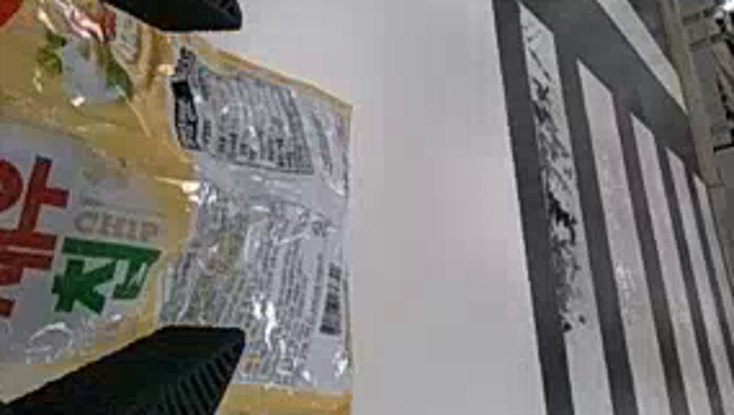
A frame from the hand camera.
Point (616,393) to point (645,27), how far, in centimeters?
Just about 397.8 centimeters.
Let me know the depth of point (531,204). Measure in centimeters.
I'd say 229.9 centimeters.
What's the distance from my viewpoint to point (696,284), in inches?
About 164.1 inches from the camera.
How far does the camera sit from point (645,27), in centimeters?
Maybe 506.0 centimeters.
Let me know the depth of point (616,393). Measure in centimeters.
The depth is 250.9 centimeters.
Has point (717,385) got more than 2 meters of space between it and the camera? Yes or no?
Yes
